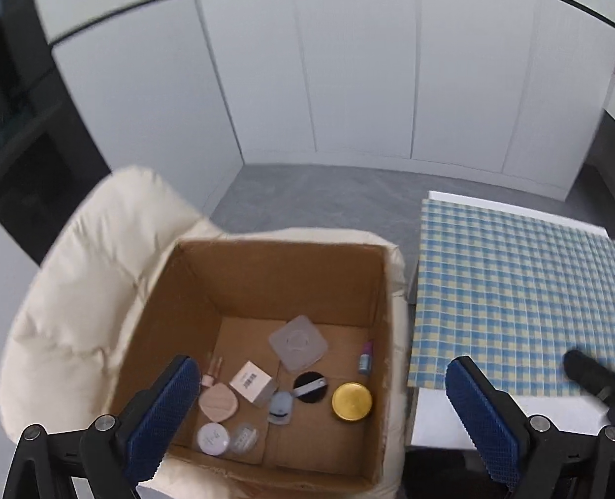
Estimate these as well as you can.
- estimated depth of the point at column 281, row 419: 41 cm.
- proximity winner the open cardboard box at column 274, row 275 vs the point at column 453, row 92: The open cardboard box at column 274, row 275.
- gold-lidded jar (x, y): column 351, row 400
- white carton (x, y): column 252, row 381
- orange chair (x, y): No orange chair visible.
